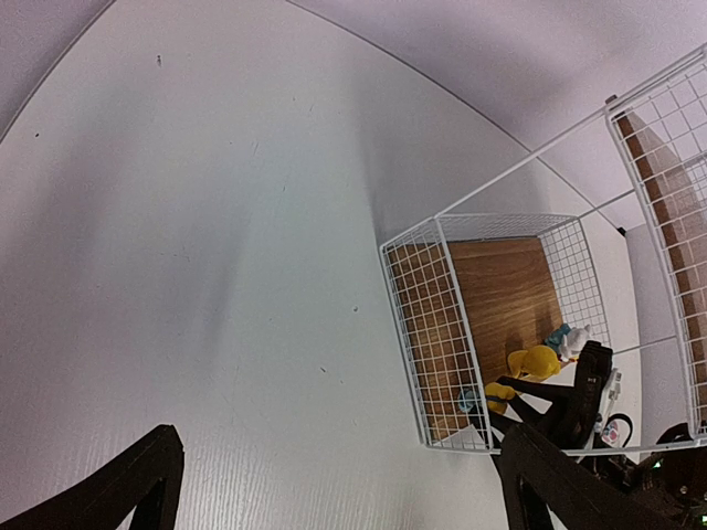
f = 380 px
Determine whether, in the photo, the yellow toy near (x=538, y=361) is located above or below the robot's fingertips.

above

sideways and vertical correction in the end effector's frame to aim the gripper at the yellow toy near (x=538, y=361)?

8.2 in right, 6.5 in down

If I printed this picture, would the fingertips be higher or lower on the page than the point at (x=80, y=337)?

lower

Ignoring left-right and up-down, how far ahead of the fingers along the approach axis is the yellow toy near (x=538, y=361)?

8.5 in

